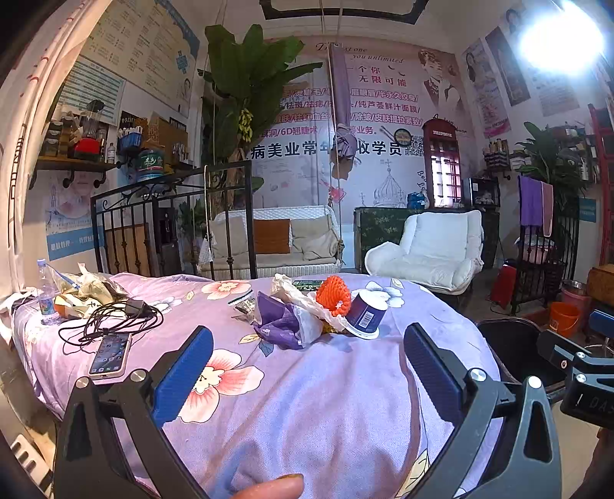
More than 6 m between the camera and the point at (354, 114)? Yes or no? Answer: No.
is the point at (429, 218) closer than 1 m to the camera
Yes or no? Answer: No.
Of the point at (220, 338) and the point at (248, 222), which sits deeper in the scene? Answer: point at (248, 222)
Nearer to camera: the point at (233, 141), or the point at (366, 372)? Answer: point at (366, 372)
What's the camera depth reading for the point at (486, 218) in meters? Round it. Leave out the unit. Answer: 2.3
